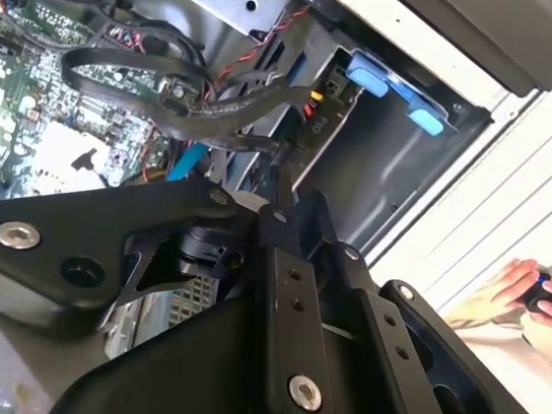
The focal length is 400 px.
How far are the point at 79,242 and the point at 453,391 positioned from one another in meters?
0.09

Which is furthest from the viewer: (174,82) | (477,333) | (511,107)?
(477,333)

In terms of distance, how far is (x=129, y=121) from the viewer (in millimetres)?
297

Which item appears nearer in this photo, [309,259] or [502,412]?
[502,412]

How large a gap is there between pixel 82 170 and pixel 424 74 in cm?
26.1

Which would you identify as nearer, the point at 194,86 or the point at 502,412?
the point at 502,412

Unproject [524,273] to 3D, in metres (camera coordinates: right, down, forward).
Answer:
(0.369, 0.099, 0.590)

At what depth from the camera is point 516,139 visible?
351mm

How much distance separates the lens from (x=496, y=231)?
1.365ft

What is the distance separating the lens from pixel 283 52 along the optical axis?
20.0 cm

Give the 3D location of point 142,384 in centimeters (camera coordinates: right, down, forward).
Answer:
(-2.1, 2.8, 6.2)

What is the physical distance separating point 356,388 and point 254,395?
0.95 inches

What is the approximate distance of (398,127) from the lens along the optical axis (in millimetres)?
217

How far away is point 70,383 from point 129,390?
11mm

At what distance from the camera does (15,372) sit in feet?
0.21

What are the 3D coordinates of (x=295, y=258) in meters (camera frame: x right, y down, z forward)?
(0.005, 0.013, 0.101)

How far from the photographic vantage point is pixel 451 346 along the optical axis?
9.9 centimetres

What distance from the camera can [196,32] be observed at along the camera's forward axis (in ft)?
0.91

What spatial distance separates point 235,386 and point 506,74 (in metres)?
0.14

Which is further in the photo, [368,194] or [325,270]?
[368,194]

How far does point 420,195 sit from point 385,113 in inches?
2.87

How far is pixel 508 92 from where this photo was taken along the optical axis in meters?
0.15

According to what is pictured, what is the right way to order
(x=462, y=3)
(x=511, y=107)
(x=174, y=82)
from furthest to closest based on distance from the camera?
(x=174, y=82)
(x=511, y=107)
(x=462, y=3)
